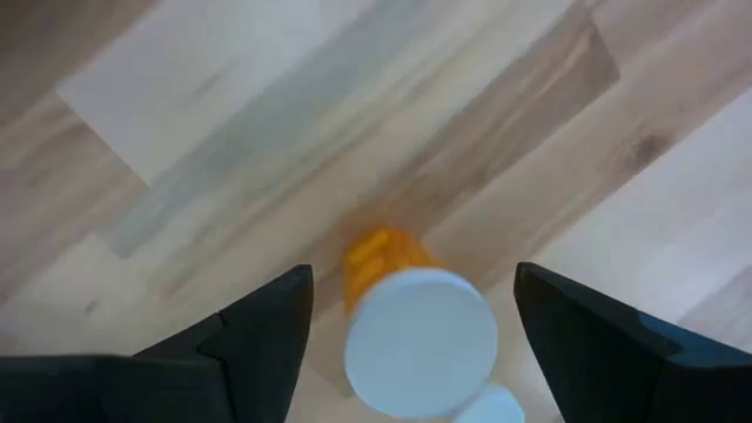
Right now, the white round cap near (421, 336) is 16 mm from the gripper tips.
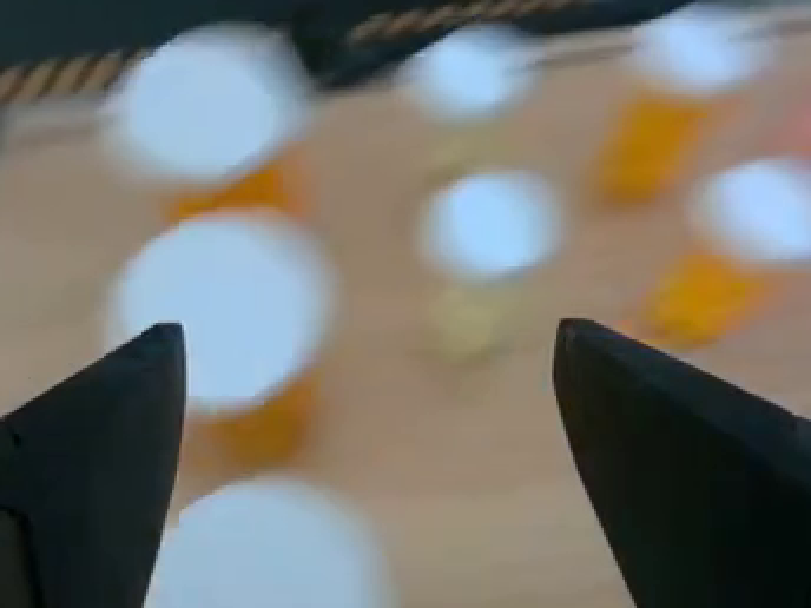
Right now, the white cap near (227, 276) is 63 mm from the gripper tips.
